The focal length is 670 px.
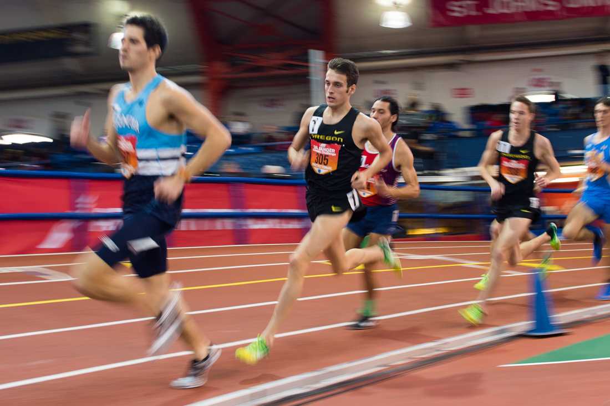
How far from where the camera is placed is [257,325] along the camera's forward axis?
241 inches

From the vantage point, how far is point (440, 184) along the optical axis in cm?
1638

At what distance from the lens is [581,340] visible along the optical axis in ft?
18.6

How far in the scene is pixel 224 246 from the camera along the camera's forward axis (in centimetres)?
1175

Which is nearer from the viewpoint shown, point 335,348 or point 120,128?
point 120,128

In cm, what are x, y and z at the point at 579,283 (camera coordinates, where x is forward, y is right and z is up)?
(915, 375, -111)

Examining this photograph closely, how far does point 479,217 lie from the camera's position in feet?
49.1

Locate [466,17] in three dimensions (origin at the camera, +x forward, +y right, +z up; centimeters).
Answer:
(2136, 514, 593)

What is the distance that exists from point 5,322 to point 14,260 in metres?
3.56

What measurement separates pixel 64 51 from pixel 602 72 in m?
18.5

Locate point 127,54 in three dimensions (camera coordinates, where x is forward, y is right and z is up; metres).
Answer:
(3.73, -0.99, 0.83)

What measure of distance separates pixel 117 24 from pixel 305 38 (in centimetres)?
655

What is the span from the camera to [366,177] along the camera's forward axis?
4.85m

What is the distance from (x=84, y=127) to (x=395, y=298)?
4.83 metres

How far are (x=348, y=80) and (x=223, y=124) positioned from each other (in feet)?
55.8

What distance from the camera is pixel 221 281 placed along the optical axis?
838 centimetres

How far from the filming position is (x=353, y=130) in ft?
16.4

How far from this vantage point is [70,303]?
6.79m

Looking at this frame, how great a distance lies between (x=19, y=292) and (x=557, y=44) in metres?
22.9

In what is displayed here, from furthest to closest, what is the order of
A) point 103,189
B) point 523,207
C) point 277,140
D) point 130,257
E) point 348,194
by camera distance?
point 277,140
point 103,189
point 523,207
point 348,194
point 130,257

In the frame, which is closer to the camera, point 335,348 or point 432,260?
point 335,348

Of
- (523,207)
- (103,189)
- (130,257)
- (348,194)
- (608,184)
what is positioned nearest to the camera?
(130,257)

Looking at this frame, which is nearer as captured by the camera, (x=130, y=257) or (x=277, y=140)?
(x=130, y=257)
